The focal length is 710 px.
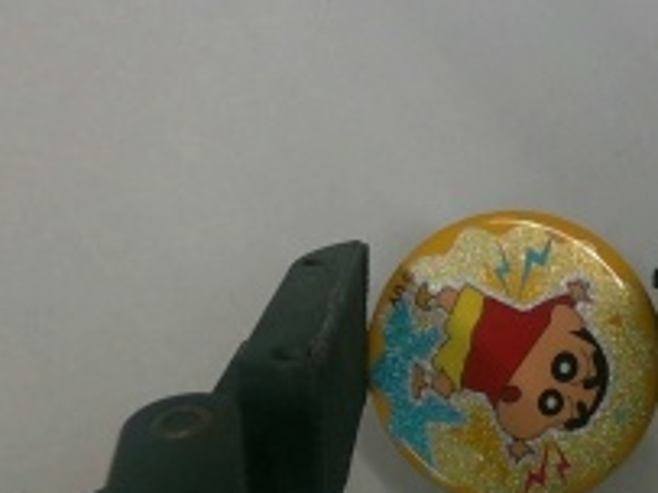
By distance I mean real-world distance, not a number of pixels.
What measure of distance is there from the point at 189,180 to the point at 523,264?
0.08 meters

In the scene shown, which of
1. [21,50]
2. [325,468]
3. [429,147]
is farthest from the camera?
[21,50]

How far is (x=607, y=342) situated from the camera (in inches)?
3.28

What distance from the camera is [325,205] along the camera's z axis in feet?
0.44

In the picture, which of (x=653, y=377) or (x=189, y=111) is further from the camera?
(x=189, y=111)

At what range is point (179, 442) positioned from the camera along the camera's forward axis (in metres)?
0.07

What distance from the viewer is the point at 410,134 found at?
0.13m

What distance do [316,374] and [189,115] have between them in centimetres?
8.7

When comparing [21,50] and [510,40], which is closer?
[510,40]

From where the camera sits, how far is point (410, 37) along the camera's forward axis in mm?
137

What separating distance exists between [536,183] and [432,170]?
0.02 meters

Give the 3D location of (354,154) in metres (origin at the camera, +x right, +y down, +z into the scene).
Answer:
(0.005, -0.018, 0.135)

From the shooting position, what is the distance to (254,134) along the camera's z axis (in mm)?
140

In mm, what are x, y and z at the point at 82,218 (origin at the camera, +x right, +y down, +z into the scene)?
(-46, -5, 144)

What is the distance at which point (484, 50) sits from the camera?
0.13 meters

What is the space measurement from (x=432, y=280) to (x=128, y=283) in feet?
0.23

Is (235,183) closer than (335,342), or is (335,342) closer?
(335,342)

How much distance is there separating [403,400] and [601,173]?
0.06 metres

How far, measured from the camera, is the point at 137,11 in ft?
0.50

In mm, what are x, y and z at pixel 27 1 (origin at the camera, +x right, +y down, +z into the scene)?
(-61, -50, 158)

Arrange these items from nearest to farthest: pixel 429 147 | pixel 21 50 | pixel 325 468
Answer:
pixel 325 468, pixel 429 147, pixel 21 50

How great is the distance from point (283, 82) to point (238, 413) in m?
0.09

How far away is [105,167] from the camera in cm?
14.5
